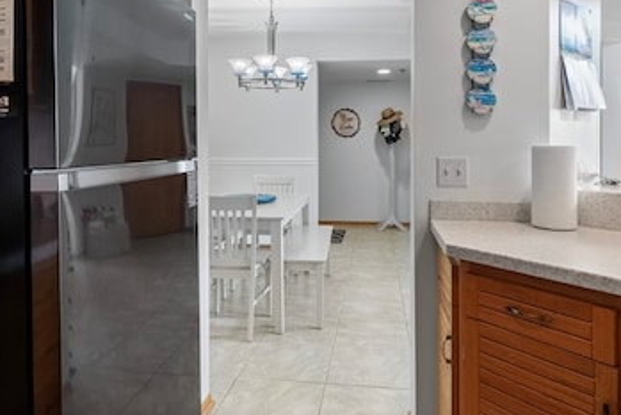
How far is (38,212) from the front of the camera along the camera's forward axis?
3.47ft

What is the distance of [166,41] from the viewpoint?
1507 mm

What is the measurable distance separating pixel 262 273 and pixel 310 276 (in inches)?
17.7

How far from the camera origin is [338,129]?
6.95 metres

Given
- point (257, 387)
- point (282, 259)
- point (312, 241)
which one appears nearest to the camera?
point (257, 387)

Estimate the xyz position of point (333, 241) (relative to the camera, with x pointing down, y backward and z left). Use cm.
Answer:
(39, -577, -29)

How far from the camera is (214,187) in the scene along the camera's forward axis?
5.66 metres

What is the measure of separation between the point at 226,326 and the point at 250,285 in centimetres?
48

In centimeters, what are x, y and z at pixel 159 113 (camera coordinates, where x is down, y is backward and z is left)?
(-33, -151, 52)

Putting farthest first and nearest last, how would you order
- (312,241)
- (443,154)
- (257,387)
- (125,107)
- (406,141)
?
(406,141)
(312,241)
(257,387)
(443,154)
(125,107)

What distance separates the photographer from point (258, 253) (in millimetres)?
3178

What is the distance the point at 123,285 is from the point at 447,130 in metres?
1.30

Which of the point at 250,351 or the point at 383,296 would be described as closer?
the point at 250,351

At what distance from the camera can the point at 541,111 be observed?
5.73 ft

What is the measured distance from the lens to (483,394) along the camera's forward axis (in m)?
1.38

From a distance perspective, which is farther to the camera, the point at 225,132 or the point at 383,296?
the point at 225,132

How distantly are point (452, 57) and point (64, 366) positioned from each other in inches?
64.6

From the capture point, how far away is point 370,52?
5223 mm

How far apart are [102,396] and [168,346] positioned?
1.20 feet

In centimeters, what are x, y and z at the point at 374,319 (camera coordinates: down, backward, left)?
(77, -329, -45)

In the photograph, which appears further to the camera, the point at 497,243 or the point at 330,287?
the point at 330,287

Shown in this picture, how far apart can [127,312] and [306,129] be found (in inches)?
172

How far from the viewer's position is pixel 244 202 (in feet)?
9.13
